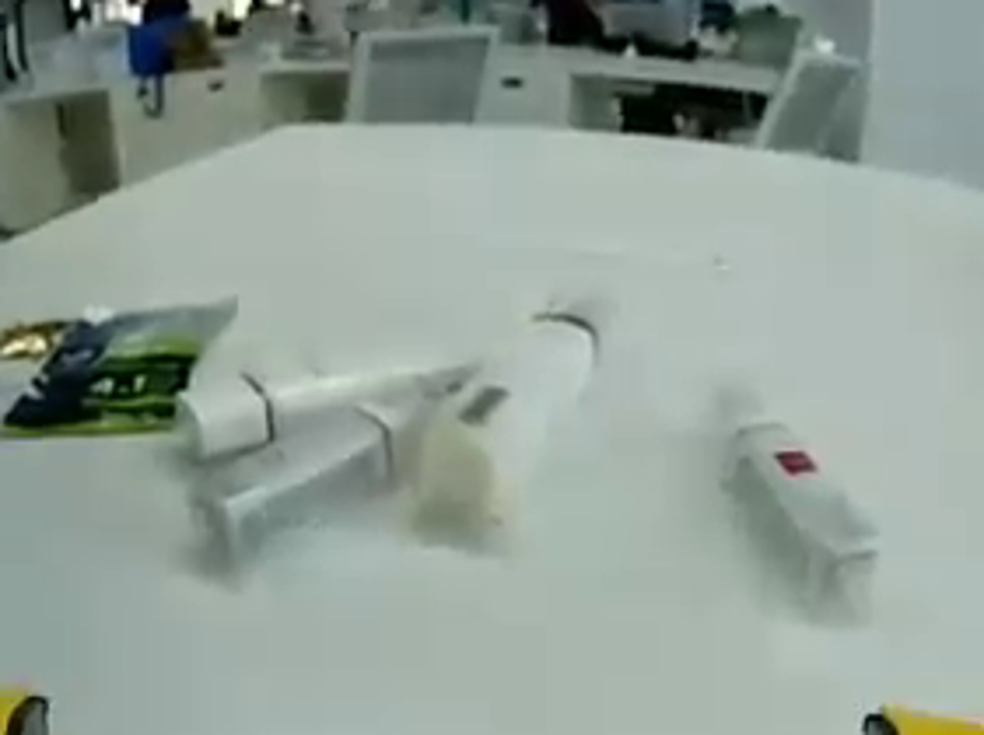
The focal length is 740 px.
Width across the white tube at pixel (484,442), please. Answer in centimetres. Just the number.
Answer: 4.2
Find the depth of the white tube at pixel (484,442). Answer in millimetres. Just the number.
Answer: 278
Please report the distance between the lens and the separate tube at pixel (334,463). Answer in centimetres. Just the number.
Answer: 29.0
